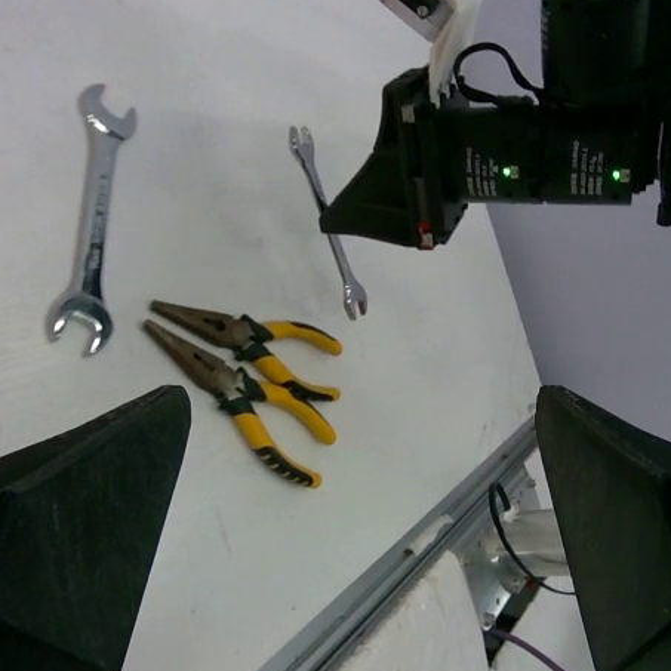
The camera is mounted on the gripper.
How far must you still advance to be level with the wrench @ x=301, y=139 in cm? Reply in plain English.
=> 36.9 cm in the pointing direction.
How far must you still advance to be level with the yellow-handled pliers @ x=236, y=391 in cm? Reply in plain English.
=> 12.4 cm in the pointing direction.
State the lateral offset of the yellow-handled pliers @ x=236, y=391 with respect to the gripper tips. Use cm. Reply in plain English.
=> 8.8 cm left, roughly.
